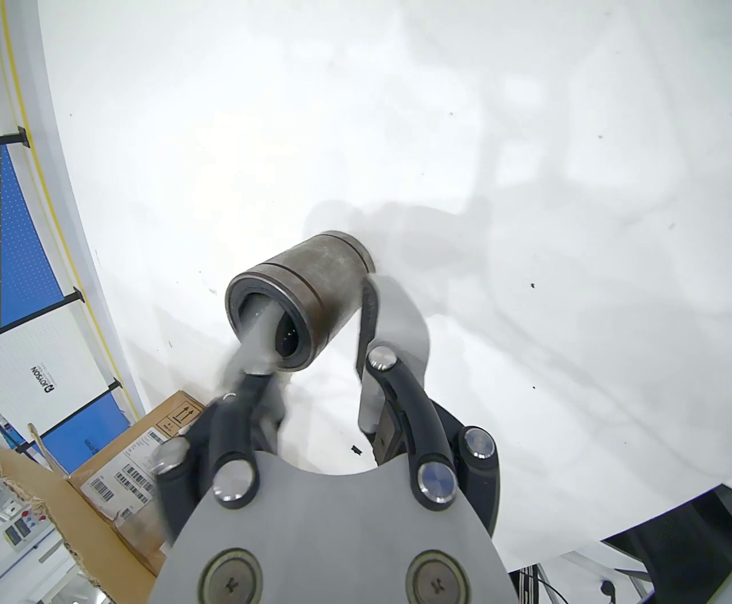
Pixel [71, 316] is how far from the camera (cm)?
262.3 centimeters
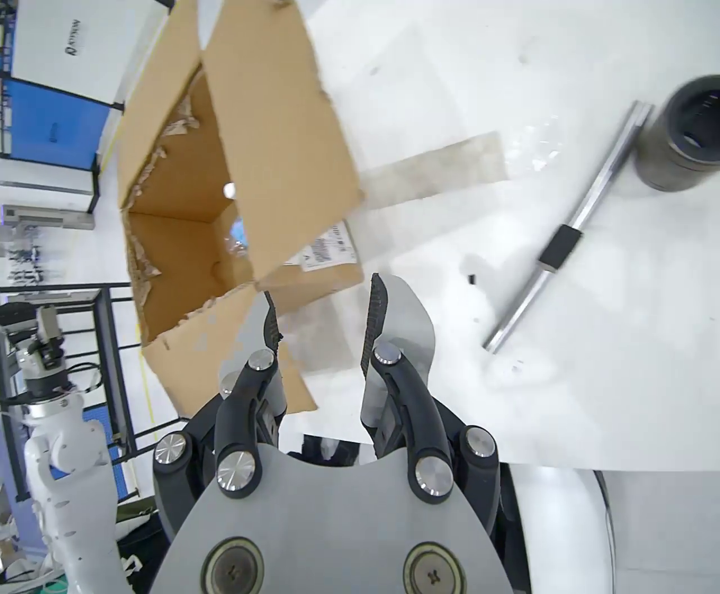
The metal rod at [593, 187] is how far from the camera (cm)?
18.7 centimeters
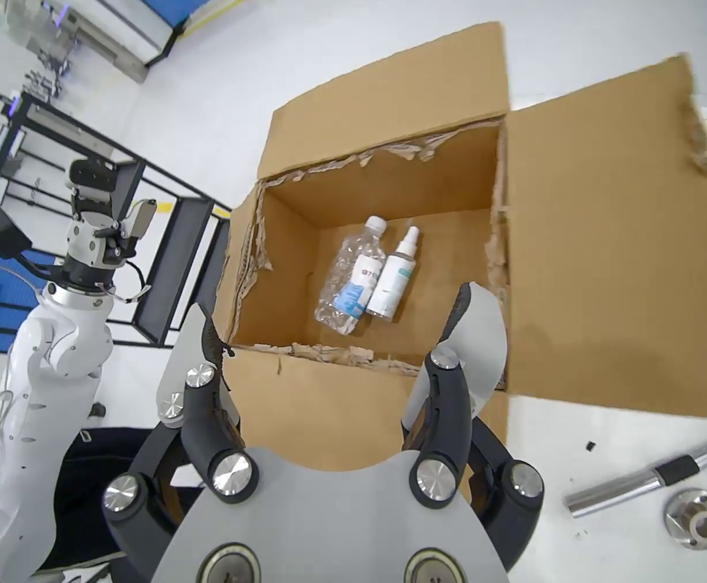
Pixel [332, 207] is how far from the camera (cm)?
42.9 centimeters
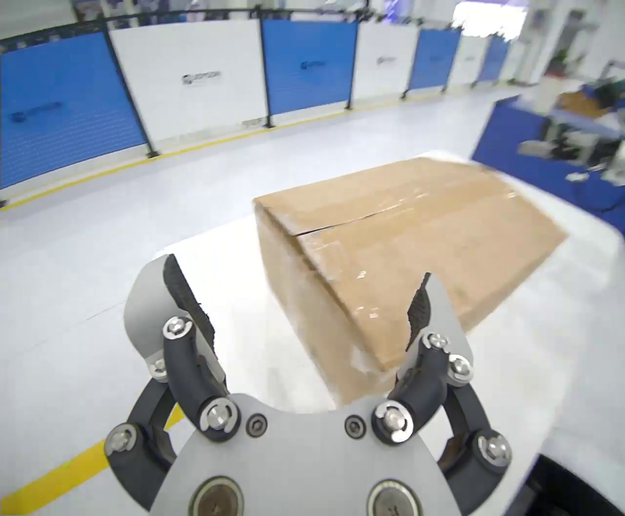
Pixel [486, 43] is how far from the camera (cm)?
406.1 centimeters
